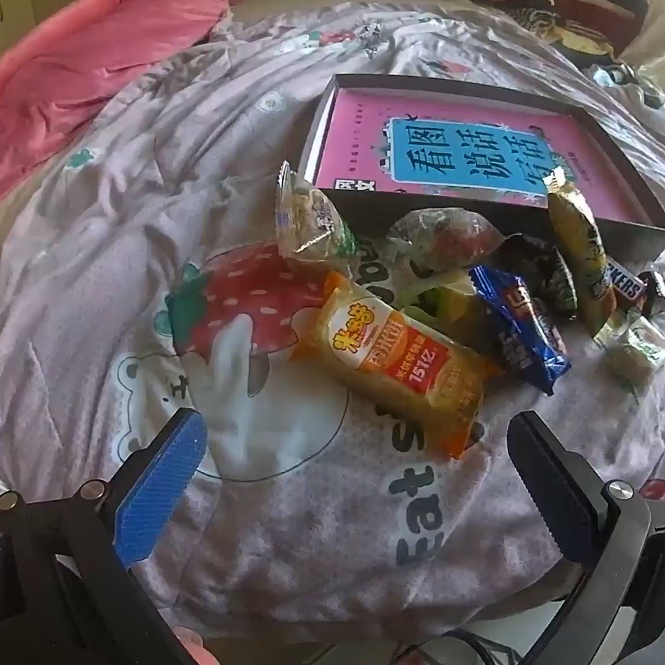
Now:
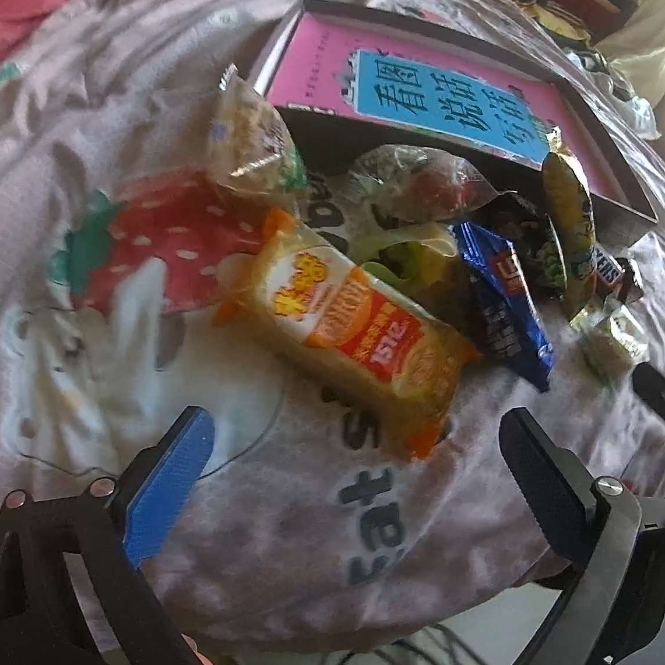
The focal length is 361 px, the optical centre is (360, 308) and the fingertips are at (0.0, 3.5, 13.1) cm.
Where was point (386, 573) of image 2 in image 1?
[430, 557]
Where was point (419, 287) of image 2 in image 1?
[447, 322]
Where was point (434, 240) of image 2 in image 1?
[457, 283]
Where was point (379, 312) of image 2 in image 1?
[413, 342]
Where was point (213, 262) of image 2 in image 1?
[288, 315]
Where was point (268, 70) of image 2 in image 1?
[314, 154]
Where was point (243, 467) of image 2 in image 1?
[315, 466]
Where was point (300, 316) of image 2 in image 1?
[354, 349]
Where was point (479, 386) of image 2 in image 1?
[508, 398]
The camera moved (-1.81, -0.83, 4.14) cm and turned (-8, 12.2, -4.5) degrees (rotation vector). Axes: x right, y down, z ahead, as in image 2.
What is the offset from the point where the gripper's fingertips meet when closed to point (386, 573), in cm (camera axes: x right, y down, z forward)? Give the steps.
Match in image 1: (430, 557)
Lens distortion: large, but it has little effect on this depth
Without the rotation = (430, 557) rotated by (8, -12.2, 4.5) degrees = (334, 488)
Parallax in y = 488 − 573 = -85 px
Pixels from centre = 488 − 308 = 180 px
Depth = (focal length × move down − pixels from centre × move ahead) / parallax = (361 × (-0.83) − 180 × 4.14) / (-85) = (-299.63 − 745.2) / (-85) = -1044.83 / (-85) = 12.3 cm
Right of the camera ≈ 1.1 cm
Down from the camera ≈ 11.3 cm
Offset = (right, down, depth) − fingertips = (1.1, 11.3, 12.3) − (0.0, 3.5, 13.1) = (1.1, 7.8, -0.8) cm
Between the fingers? no
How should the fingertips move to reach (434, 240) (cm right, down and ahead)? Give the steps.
Match in image 1: (457, 283)
Lens distortion: small
Without the rotation = (457, 283) rotated by (8, -12.2, 4.5) degrees = (382, 238)
Parallax in x = 382 − 434 = -52 px
Pixels from centre = 382 − 360 = 22 px
Depth = (focal length × move right − pixels from centre × move ahead) / parallax = (361 × (-1.81) − 22 × 4.14) / (-52) = (-653.41 − 91.08) / (-52) = -744.49 / (-52) = 14.3 cm
Right of the camera = (x − centre x) × depth / focal length = (434 − 360) × 14.3 / 361 = 2.9 cm
Down from the camera = (y − centre y) × depth / focal length = (240 − 308) × 14.3 / 361 = -2.7 cm
Offset = (right, down, depth) − fingertips = (2.9, -2.7, 14.3) − (0.0, 3.5, 13.1) = (2.9, -6.2, 1.2) cm
Between the fingers? no
